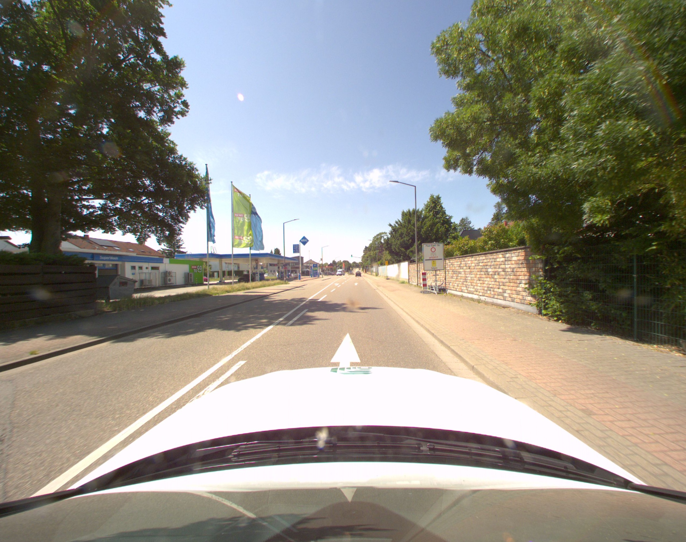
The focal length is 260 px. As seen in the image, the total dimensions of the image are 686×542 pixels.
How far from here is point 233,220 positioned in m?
24.1

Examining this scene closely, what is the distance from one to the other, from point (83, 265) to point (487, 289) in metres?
15.5

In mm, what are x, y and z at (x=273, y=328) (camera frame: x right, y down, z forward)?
(-2023, 1594, 7005)

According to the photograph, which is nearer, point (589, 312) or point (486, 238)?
point (589, 312)

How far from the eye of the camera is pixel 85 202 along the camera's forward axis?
12.8 metres

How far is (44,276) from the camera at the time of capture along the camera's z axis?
822 centimetres

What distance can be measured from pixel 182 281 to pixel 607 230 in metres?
44.3

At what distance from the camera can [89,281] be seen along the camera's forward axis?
9706 millimetres

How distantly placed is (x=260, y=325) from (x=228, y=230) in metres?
18.7

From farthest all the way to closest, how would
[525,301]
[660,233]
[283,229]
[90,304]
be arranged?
[283,229]
[90,304]
[525,301]
[660,233]

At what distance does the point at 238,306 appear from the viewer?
40.9ft

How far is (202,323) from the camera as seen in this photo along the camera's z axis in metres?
8.45

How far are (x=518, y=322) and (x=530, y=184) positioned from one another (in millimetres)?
3329

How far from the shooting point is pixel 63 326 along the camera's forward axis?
314 inches

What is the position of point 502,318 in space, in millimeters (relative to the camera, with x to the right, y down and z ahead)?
(4194, 1304, 6942)

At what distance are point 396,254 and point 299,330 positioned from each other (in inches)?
998

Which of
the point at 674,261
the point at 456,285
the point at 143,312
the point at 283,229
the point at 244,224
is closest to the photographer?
the point at 674,261

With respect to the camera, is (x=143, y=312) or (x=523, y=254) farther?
(x=143, y=312)

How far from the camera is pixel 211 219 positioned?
21.2m

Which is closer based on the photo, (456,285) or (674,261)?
(674,261)

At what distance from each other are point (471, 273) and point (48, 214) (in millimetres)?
19359

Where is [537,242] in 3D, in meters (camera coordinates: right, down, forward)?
(5.02, -0.69, 6.80)

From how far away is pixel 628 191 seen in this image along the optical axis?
13.5 ft
